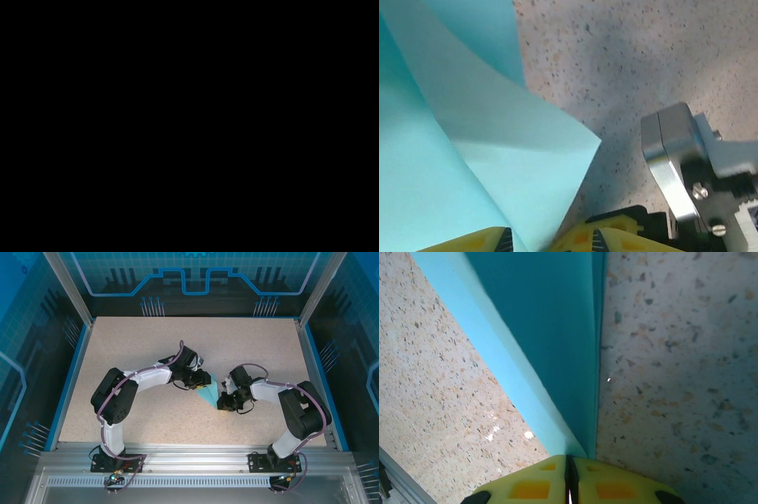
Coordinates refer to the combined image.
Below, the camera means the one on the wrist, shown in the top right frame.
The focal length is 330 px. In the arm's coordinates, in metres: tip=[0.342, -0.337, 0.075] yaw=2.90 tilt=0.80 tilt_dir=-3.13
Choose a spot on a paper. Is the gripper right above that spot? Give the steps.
Paper: at (406, 132)
Spot straight below the gripper: (445, 173)
Offset right in the image ≈ -0.014 m
Offset up in the image ≈ 0.022 m
Image right, in the arm's axes = (cos(yaw), sin(yaw)) = (cos(2.90), sin(2.90)) = (-0.971, 0.239)
Image up, in the arm's axes = (-sin(yaw), cos(yaw)) = (-0.239, -0.971)
Move = offset right × image right + offset up × image up = -0.014 × (-0.971, 0.239) + 0.022 × (-0.239, -0.971) = (0.008, -0.025) m
New position = tip + move = (0.342, -0.337) + (0.008, -0.025) = (0.350, -0.362) m
Distance to move = √(0.008² + (-0.025)²) = 0.026 m
Lined up (within 0.02 m)? 0.026 ≥ 0.02, so no
